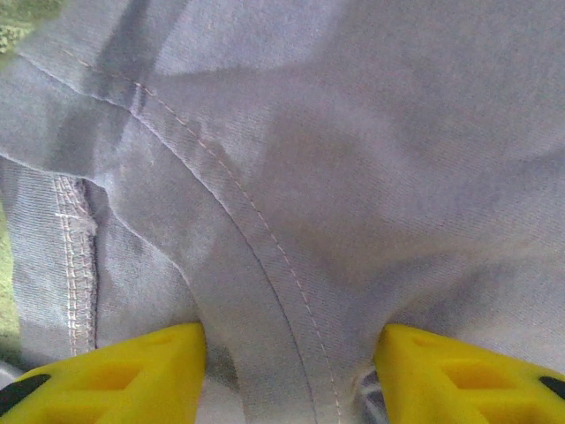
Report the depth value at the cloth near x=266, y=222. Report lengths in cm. 8.3 cm from the camera.
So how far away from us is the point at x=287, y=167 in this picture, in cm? It's roughly 7.9 cm from the lens.
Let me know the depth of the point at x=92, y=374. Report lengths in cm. 6.7 cm or so.
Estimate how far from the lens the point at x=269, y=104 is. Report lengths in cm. Approximately 7.5 cm.
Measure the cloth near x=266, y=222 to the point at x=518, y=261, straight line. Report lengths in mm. Roughly 62 mm.
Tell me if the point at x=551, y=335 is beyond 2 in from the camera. Yes
